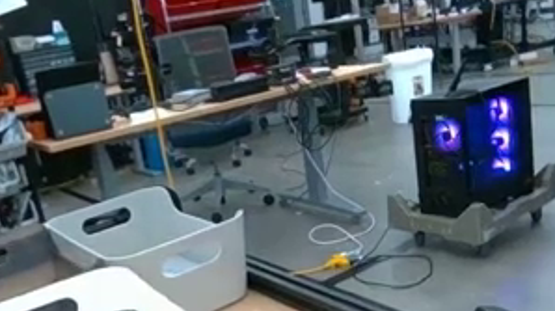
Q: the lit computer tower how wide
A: My estimate is 55 centimeters.
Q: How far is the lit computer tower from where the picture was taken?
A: Approximately 250 centimeters.
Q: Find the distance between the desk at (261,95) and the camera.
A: About 269 centimeters from the camera.
